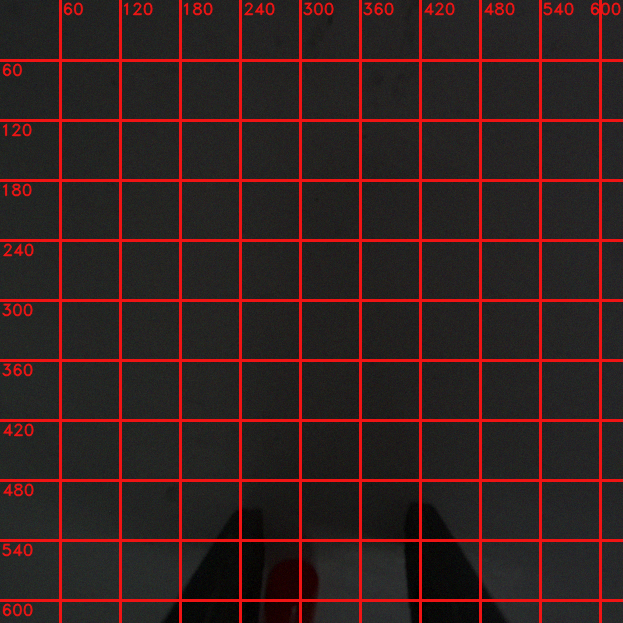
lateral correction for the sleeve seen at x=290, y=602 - left
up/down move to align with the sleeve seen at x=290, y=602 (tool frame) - 0.013 m down
